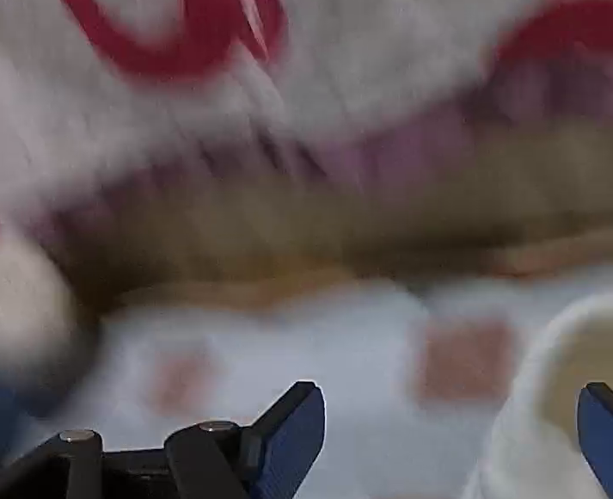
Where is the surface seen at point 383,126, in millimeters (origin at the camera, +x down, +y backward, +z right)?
(-76, -396, 46)

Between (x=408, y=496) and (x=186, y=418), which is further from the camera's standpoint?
(x=186, y=418)

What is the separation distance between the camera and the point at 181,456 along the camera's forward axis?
97 mm

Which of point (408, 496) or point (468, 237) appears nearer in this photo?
point (408, 496)

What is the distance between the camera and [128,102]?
48.3 centimetres

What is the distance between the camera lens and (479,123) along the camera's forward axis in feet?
1.30

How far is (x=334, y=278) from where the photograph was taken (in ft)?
1.54

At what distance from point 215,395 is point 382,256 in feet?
0.51

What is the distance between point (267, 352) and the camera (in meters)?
0.45

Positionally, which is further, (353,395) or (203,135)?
(203,135)

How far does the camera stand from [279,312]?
18.55 inches

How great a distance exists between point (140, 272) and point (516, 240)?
1.189 ft

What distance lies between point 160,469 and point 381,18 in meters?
0.31

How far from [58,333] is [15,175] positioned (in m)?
0.14

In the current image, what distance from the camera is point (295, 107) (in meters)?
0.39

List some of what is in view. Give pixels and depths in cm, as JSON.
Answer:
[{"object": "checked sheet", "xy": [352, 352], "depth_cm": 40.8}]

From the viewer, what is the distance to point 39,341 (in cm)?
50.7

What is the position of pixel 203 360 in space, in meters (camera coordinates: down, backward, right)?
(0.082, -0.476, -0.079)
